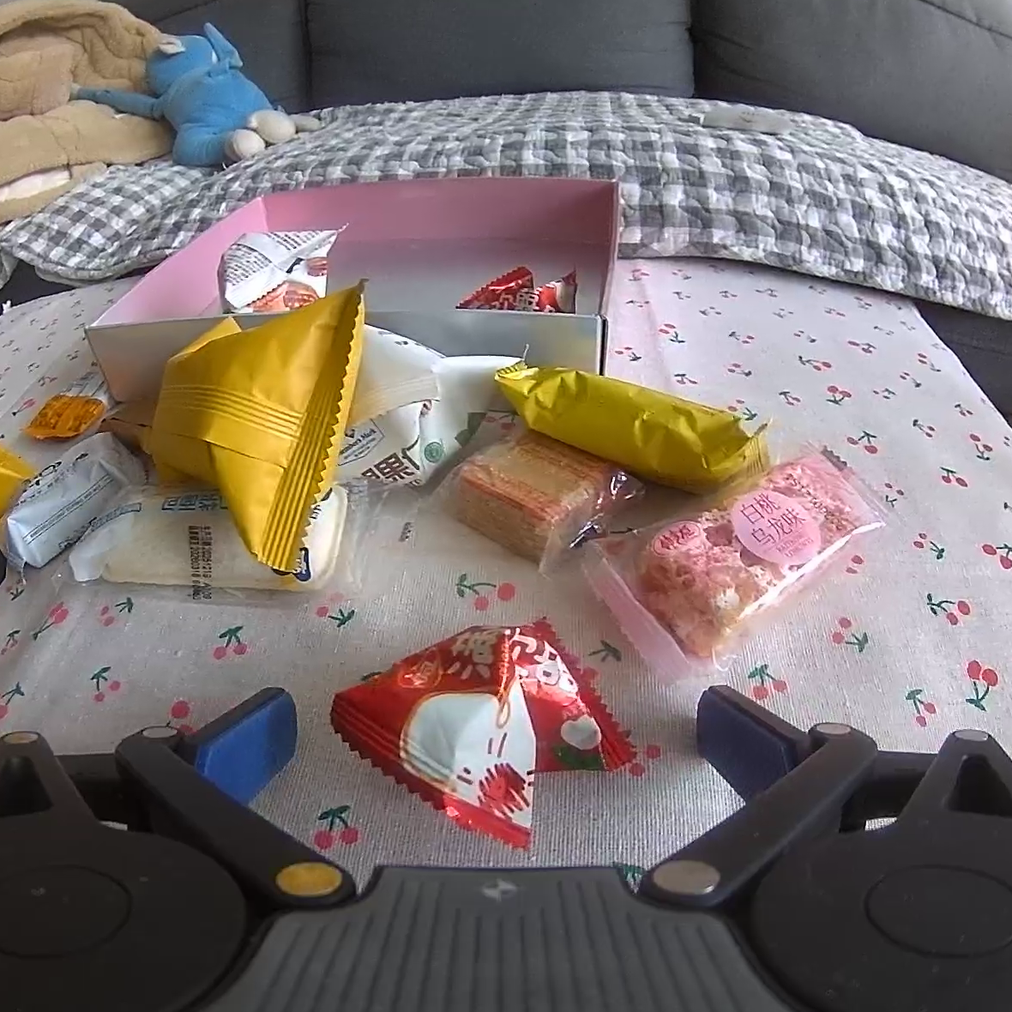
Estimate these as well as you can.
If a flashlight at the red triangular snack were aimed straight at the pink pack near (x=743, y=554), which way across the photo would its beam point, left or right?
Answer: Right
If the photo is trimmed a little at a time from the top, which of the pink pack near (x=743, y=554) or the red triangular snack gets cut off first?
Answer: The pink pack
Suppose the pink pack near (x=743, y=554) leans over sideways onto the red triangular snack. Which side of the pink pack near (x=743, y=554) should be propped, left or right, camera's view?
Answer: Left
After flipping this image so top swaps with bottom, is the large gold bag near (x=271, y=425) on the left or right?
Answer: Left
